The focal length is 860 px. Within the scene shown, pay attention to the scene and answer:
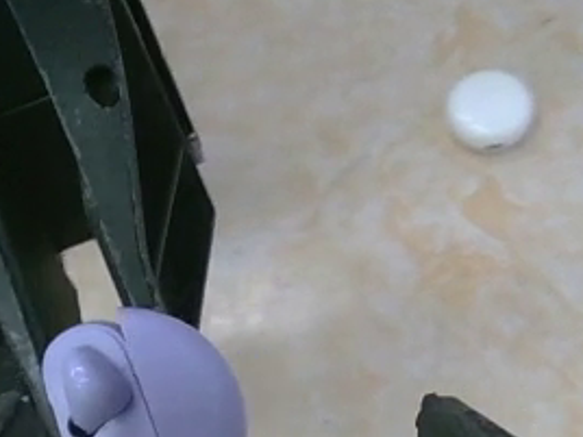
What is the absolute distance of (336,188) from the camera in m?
0.497

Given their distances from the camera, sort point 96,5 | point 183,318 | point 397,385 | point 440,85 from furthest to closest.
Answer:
point 440,85 → point 397,385 → point 183,318 → point 96,5

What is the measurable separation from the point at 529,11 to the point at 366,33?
0.100 m

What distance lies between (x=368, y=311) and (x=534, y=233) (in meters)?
0.100

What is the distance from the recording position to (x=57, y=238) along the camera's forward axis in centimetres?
24.2

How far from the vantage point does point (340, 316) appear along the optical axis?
45.9cm

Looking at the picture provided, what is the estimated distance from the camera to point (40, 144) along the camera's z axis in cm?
22.2

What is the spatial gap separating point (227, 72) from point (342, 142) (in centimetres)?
9.1

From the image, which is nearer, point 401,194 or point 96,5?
point 96,5

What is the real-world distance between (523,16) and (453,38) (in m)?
0.044

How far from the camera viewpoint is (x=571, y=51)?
1.721 feet

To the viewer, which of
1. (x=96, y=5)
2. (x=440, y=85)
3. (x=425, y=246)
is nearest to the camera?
(x=96, y=5)

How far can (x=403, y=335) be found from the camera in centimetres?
44.9

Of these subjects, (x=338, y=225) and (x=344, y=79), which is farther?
(x=344, y=79)

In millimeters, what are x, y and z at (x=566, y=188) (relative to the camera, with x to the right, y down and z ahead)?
(152, -16, 481)

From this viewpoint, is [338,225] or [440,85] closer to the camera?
[338,225]

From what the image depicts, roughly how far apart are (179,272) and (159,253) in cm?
1.7

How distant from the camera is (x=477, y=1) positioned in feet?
1.805

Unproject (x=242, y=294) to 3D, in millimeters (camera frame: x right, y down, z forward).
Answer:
(-27, 43, 471)

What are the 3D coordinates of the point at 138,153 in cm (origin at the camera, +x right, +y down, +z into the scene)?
(-3.8, -1.6, 21.3)

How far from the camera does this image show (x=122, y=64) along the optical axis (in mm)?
192

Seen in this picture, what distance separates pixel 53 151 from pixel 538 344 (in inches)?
11.72

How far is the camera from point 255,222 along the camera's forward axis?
49.2cm
